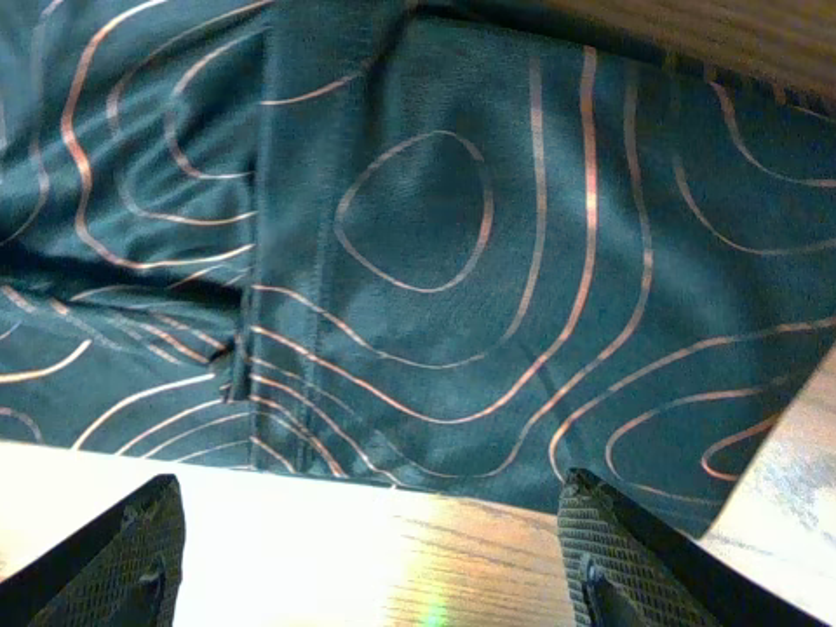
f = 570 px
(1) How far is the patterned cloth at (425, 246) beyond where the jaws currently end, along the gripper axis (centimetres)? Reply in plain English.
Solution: About 8.2 centimeters.
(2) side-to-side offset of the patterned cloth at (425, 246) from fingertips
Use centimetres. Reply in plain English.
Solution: Should be 1.6 centimeters to the right.
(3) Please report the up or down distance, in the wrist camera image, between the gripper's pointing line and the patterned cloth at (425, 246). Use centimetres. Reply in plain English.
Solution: It's 2.1 centimeters up.
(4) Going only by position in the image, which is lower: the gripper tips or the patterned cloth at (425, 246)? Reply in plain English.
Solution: The gripper tips are lower in the image.
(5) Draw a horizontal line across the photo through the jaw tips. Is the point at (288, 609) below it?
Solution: Yes.
